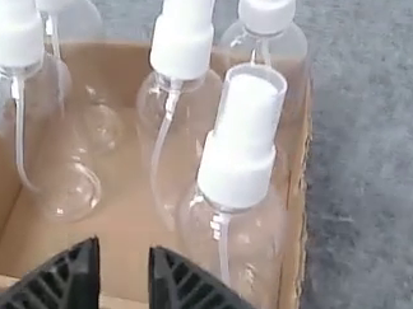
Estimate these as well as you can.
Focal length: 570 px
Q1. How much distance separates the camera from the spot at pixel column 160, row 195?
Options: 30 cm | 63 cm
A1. 30 cm

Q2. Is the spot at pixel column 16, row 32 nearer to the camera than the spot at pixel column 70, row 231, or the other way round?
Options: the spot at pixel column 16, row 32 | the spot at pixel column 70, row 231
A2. the spot at pixel column 16, row 32

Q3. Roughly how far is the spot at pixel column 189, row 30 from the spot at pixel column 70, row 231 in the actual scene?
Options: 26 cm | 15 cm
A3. 15 cm

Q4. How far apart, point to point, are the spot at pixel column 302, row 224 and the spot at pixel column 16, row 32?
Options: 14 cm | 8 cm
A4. 14 cm

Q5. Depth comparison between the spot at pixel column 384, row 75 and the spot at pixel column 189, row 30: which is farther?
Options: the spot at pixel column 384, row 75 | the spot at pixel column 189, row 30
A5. the spot at pixel column 384, row 75

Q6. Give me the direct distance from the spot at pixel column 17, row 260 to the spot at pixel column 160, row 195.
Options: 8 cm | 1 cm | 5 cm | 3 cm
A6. 8 cm

